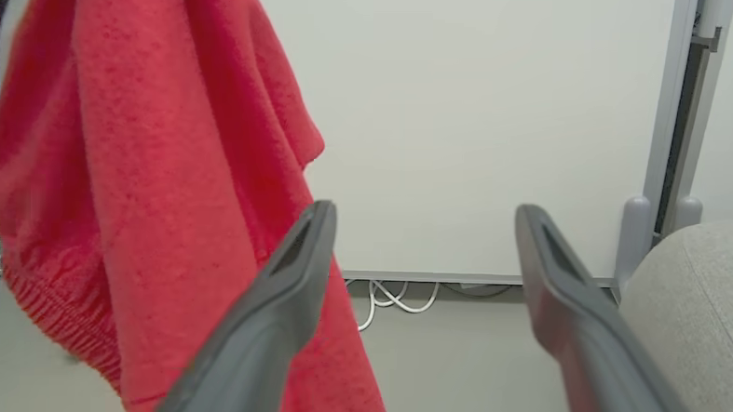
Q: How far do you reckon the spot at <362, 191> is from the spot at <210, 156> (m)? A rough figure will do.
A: 0.66 m
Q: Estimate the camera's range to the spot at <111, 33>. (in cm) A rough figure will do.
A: 13 cm
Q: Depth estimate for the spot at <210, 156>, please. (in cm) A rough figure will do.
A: 14 cm
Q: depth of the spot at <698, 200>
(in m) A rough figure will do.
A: 0.66 m
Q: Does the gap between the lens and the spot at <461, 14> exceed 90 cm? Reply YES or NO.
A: NO
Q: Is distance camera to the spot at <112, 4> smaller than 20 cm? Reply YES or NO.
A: YES
